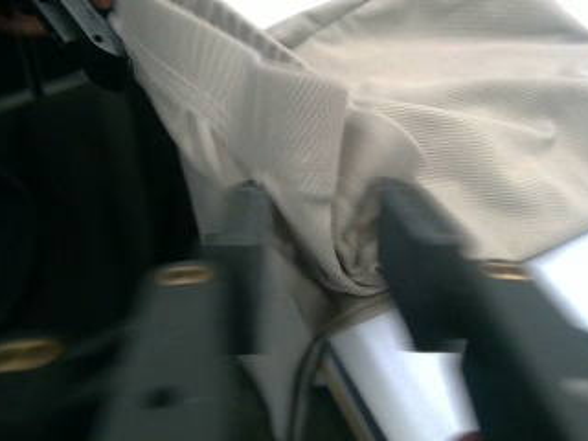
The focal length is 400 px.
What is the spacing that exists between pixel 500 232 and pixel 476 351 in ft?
0.360

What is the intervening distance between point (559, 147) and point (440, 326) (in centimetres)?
14.1

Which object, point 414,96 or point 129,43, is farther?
point 414,96

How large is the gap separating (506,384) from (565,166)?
0.151 metres

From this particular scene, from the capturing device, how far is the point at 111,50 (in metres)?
0.151

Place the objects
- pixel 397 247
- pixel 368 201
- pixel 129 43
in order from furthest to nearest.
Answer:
pixel 129 43, pixel 368 201, pixel 397 247

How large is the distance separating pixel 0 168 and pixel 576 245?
28.5 cm

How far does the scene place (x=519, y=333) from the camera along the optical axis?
6.1 cm

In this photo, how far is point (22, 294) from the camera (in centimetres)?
24.6

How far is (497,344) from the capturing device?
0.063 m

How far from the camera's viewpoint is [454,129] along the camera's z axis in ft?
0.547

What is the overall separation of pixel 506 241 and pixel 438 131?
0.174ft

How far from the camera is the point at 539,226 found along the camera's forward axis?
16.5 centimetres

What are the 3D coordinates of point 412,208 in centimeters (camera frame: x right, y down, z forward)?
(2.8, -0.3, 9.5)

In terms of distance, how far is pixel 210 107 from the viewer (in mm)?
131

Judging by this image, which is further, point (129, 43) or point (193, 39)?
point (129, 43)

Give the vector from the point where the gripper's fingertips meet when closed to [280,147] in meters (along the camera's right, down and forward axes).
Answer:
(-0.013, -0.027, 0.000)

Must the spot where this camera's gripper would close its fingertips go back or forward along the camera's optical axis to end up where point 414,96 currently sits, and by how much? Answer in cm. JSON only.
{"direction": "forward", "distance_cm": 7.0}

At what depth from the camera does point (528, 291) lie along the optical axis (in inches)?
2.75

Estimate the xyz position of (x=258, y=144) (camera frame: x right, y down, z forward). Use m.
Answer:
(-0.010, -0.022, 0.117)

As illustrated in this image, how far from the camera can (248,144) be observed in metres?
0.119

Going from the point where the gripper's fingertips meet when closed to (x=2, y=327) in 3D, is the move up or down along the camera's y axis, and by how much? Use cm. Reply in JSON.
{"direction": "down", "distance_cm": 5.8}

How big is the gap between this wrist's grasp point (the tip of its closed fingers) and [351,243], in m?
0.016

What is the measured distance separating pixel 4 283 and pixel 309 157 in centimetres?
22.7

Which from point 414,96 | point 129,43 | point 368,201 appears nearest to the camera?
point 368,201

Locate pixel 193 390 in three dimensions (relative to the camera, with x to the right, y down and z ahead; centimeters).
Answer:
(-1.2, 2.1, 4.9)

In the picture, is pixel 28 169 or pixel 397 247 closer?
pixel 397 247
